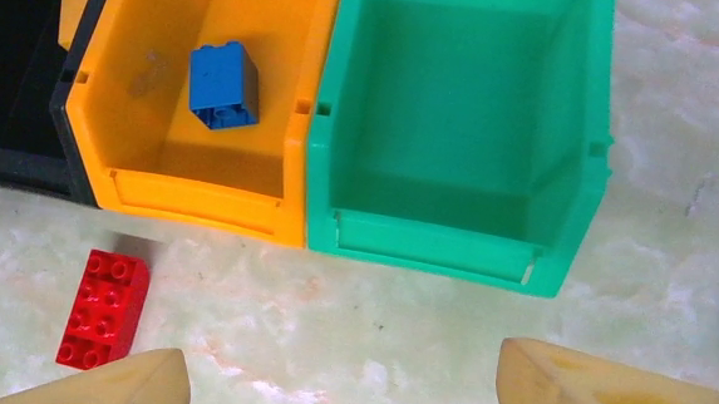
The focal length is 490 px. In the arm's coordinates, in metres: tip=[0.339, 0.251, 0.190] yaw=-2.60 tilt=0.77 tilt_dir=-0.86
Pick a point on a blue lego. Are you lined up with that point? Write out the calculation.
Blue lego: at (223, 77)
Spot straight below the gripper: (395, 346)
Gap right in the picture ≈ -0.085 m
Gap up in the picture ≈ 0.147 m
Picture right, in the arm's axes = (cos(yaw), sin(yaw)) = (cos(-2.60), sin(-2.60)) = (-0.857, -0.516)
Picture up, in the arm's axes = (-sin(yaw), cos(yaw)) = (0.516, -0.857)
Move = gap right × picture right + gap up × picture up = -0.085 × (-0.857, -0.516) + 0.147 × (0.516, -0.857) = (0.149, -0.082) m
Target = tip + move = (0.339, 0.251) + (0.149, -0.082) = (0.488, 0.169) m
Length of the move = √(0.149² + (-0.082)²) = 0.170 m
Lined up (within 0.02 m)? 0.170 ≥ 0.02, so no
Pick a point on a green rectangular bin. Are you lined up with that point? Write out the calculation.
Green rectangular bin: at (461, 131)
Spot straight below the gripper: (395, 346)
Gap right in the picture ≈ 0.045 m
Gap up in the picture ≈ 0.116 m
Picture right, in the arm's axes = (cos(yaw), sin(yaw)) = (cos(-2.60), sin(-2.60)) = (-0.857, -0.516)
Picture up, in the arm's axes = (-sin(yaw), cos(yaw)) = (0.516, -0.857)
Move = gap right × picture right + gap up × picture up = 0.045 × (-0.857, -0.516) + 0.116 × (0.516, -0.857) = (0.021, -0.123) m
Target = tip + move = (0.339, 0.251) + (0.021, -0.123) = (0.360, 0.128) m
Length of the move = √(0.021² + (-0.123)²) = 0.125 m
Lined up (within 0.02 m)? 0.125 ≥ 0.02, so no
